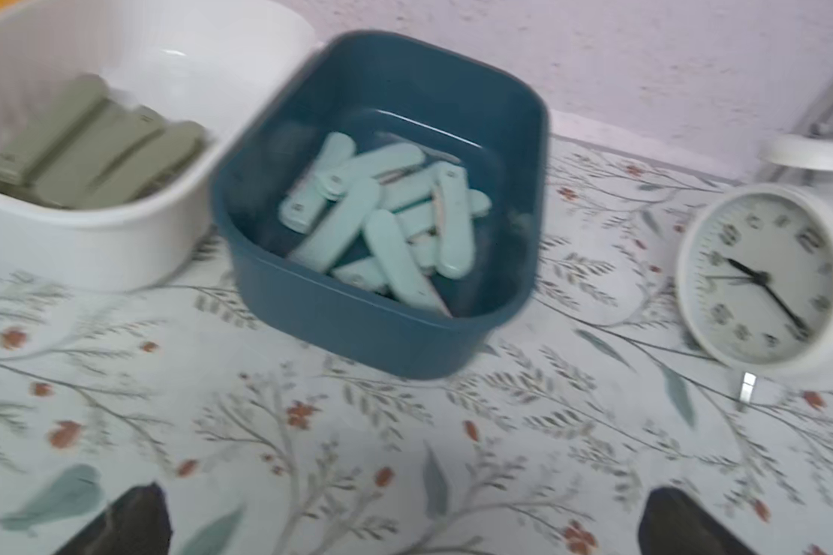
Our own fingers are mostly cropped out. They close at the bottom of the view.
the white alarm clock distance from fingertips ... 0.272 m
